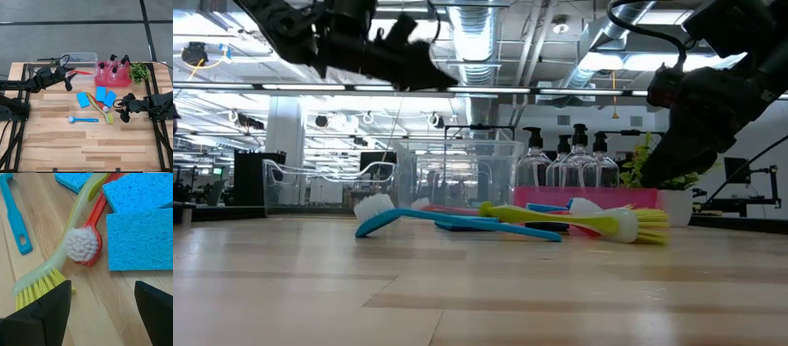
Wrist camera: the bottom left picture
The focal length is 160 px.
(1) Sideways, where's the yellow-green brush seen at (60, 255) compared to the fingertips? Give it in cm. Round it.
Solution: 4 cm left
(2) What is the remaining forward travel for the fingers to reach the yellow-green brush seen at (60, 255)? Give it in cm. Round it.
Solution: roughly 7 cm
